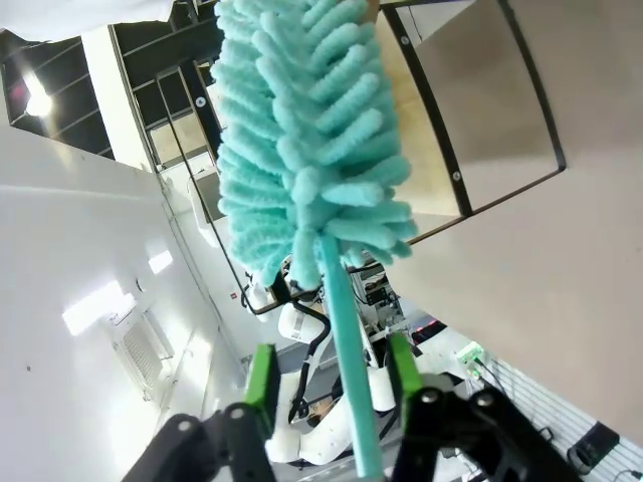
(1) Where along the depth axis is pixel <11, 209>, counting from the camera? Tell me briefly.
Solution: 5.7 feet from the camera.
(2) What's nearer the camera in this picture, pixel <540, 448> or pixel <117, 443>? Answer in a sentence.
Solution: It's pixel <540, 448>.
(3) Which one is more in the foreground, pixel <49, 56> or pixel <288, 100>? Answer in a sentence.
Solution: Pixel <288, 100> is closer to the camera.
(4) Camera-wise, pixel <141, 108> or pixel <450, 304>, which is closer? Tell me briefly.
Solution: Closer: pixel <450, 304>
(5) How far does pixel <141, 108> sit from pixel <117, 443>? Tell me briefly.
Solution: Straight line: 17.3 feet.
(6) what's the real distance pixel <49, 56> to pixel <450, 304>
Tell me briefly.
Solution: Roughly 22.2 feet.
